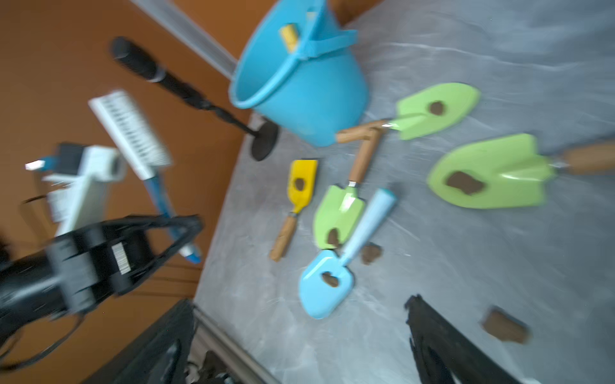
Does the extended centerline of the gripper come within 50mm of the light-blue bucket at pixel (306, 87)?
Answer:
No
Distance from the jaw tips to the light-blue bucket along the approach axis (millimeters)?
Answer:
262mm
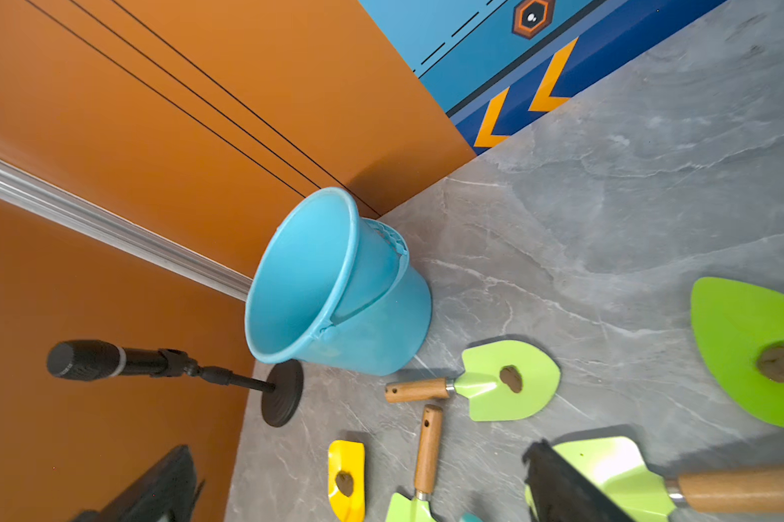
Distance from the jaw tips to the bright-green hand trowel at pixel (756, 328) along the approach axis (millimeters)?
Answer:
137mm
